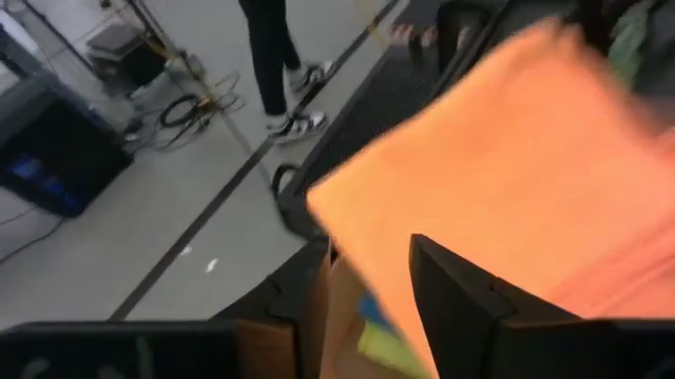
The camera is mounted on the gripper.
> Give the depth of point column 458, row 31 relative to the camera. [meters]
~0.419 m.
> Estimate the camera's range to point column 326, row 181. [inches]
~8.5 in.
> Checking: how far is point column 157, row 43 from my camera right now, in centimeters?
~239.9 cm.
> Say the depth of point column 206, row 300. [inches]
~55.0 in.
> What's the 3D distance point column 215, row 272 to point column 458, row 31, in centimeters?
~136.0 cm.
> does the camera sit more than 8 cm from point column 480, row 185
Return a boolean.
True
